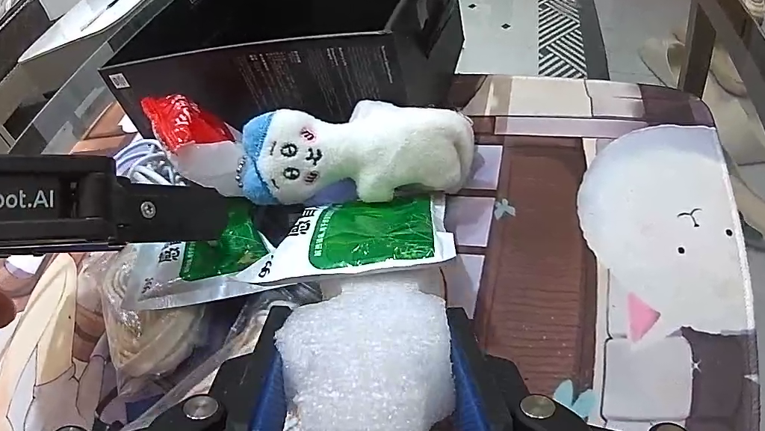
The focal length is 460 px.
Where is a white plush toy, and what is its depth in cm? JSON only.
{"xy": [388, 147], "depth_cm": 16.6}
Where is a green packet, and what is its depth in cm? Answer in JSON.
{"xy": [177, 272], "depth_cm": 17.5}
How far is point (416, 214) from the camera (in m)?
0.167
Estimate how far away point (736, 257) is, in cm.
13.5
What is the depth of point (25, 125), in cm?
146.6
